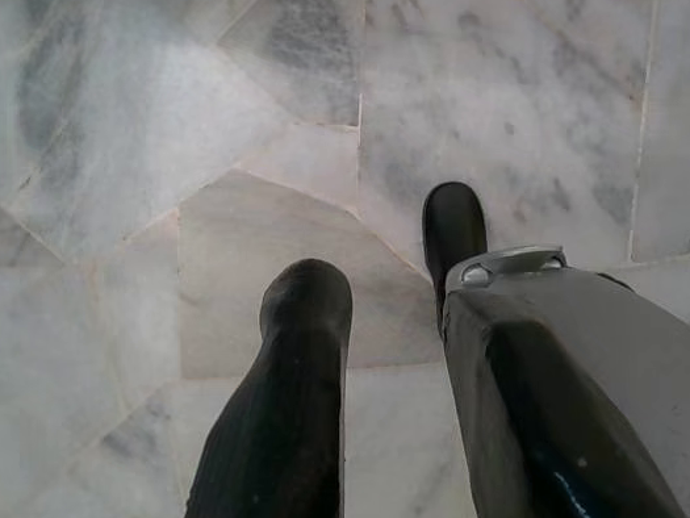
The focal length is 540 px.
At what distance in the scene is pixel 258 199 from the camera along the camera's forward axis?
2.045 ft

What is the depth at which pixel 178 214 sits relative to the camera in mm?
636

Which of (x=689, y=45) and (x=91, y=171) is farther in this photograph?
(x=91, y=171)

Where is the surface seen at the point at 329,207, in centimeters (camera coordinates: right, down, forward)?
(-1.8, -5.9, 61.5)

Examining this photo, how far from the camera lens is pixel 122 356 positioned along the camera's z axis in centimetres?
66.5

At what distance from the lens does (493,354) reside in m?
0.070

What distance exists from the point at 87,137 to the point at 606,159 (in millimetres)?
593

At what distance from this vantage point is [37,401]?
0.687m

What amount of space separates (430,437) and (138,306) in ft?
1.263

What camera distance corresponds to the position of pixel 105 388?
67.3 cm

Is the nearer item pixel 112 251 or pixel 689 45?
pixel 689 45

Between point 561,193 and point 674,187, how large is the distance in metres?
0.121

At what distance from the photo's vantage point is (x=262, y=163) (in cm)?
61.8

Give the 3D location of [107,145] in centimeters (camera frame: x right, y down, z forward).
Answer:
(-27.9, -13.3, 63.8)

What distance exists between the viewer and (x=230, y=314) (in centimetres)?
64.3

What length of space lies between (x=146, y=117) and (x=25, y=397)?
39.0cm

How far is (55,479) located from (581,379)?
801 millimetres

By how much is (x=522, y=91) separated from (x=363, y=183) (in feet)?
0.654

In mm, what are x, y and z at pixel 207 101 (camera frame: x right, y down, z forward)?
(-157, -179, 618)

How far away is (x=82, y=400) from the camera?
67.9cm
